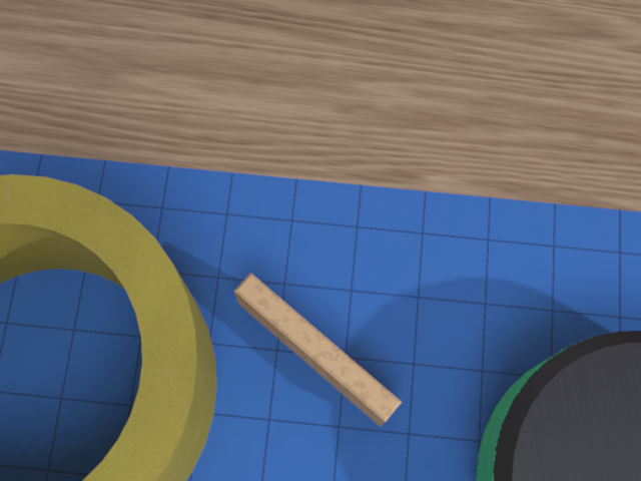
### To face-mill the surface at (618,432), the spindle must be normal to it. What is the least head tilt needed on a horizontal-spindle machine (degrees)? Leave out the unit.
90

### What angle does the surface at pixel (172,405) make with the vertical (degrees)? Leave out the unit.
90

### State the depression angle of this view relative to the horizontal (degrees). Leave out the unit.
73

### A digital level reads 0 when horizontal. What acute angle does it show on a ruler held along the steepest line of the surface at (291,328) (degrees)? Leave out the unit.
1

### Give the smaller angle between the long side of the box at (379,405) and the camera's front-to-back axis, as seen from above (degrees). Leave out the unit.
51

